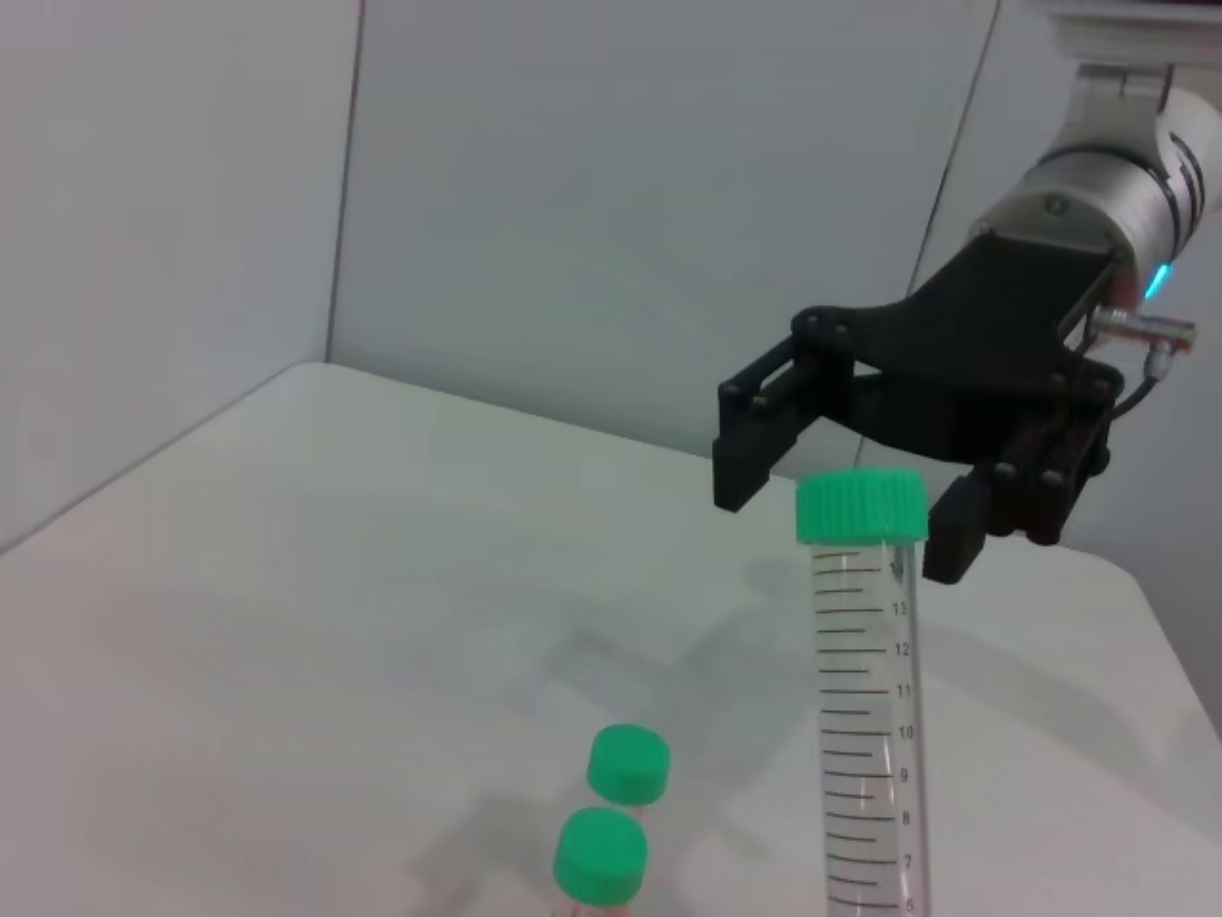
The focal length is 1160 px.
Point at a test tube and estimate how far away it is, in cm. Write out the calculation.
Location: (604, 849)
Edges: (554, 861), (646, 864)
Size in the image = sqrt((646 - 554)^2 + (864 - 861)^2) = 92 px
True size ≈ 2.1 cm
Distance = focal length * true size / size in the image = 1160 * 2.1 / 92 = 26.5 cm
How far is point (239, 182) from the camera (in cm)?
66.8
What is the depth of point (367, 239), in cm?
82.7
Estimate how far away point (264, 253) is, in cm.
72.3
